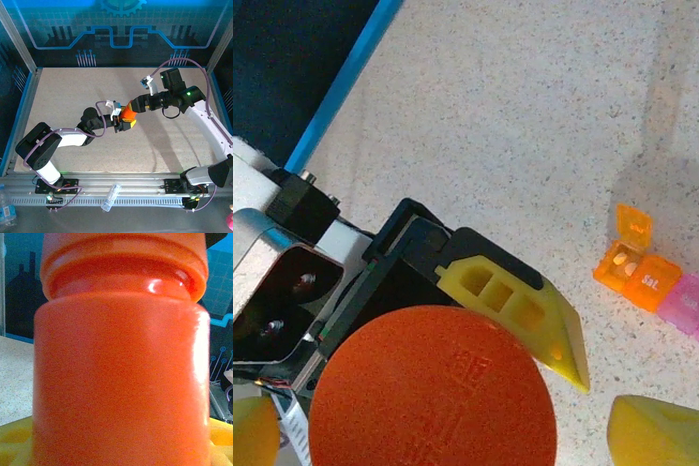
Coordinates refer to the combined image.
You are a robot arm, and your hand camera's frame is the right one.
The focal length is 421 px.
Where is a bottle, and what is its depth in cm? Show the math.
Position in the image: (432, 412)
Endpoints: (311, 410), (552, 410)
Apparent size = 552 - 311 = 241 px
Actual size ~ 4.9 cm
Distance from the camera = focal length * actual size / apparent size = 421 * 4.9 / 241 = 8.6 cm
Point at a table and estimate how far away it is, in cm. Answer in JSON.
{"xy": [541, 98], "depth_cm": 44.4}
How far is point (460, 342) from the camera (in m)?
0.084
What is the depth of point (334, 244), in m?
0.182
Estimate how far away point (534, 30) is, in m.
0.469
